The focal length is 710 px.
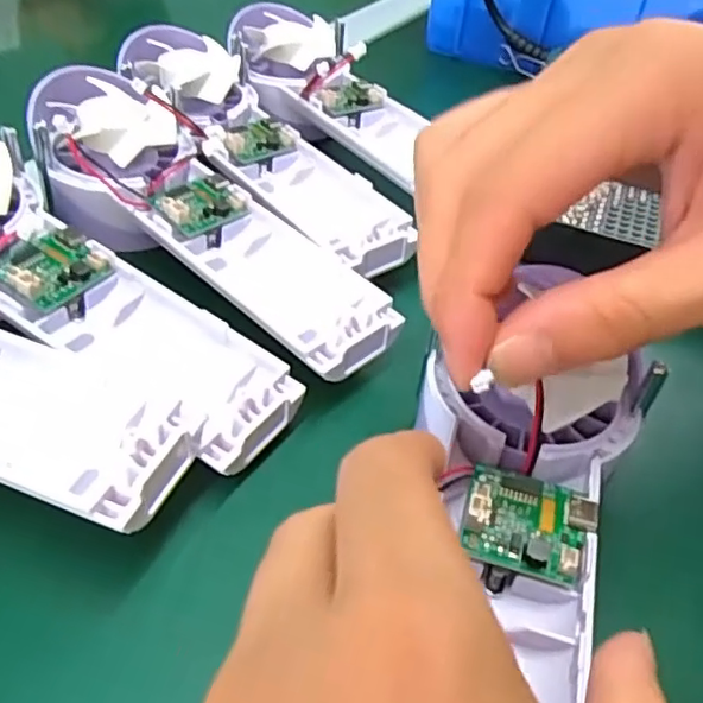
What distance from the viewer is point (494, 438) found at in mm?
199

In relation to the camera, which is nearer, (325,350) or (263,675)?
(263,675)

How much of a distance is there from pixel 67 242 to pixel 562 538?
18.7cm

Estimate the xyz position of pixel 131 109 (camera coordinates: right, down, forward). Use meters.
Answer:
(-0.092, -0.100, 0.295)

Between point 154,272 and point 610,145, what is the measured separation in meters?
0.15

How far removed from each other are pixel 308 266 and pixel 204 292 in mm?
40

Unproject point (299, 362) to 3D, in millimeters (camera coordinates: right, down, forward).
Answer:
(-17, 4, 231)

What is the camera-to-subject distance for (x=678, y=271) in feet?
0.53

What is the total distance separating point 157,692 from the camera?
681mm

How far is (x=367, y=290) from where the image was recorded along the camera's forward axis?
0.25 m

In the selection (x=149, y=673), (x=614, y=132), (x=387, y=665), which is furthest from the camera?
(x=149, y=673)

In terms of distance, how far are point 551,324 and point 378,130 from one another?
214mm

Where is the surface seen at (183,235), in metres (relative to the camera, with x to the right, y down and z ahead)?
(-0.062, -0.043, 0.263)

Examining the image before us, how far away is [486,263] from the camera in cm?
16.0

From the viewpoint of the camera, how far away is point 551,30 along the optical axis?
456 millimetres

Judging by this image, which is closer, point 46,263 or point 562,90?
point 562,90

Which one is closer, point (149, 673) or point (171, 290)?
point (171, 290)

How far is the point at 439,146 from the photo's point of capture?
18.7cm

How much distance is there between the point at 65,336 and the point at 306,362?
8.1 cm

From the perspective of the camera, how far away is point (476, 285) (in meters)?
0.16

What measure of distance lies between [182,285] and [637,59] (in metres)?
0.16

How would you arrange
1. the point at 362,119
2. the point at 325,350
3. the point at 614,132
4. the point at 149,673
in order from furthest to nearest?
the point at 149,673
the point at 362,119
the point at 325,350
the point at 614,132

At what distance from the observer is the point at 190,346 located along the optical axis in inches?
9.30
